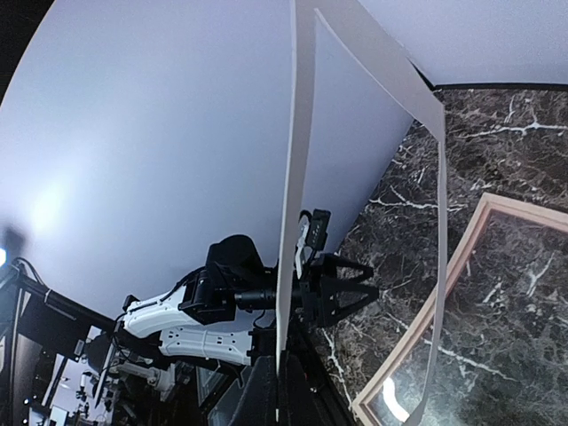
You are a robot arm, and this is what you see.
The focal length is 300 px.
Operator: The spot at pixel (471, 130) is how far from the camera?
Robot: Approximately 52.2 cm.
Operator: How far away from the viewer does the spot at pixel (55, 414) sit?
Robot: About 205.0 cm from the camera.
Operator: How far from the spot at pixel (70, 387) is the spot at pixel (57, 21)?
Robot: Straight line: 383.2 cm.
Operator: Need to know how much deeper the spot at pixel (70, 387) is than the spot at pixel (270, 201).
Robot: Approximately 190.2 cm.
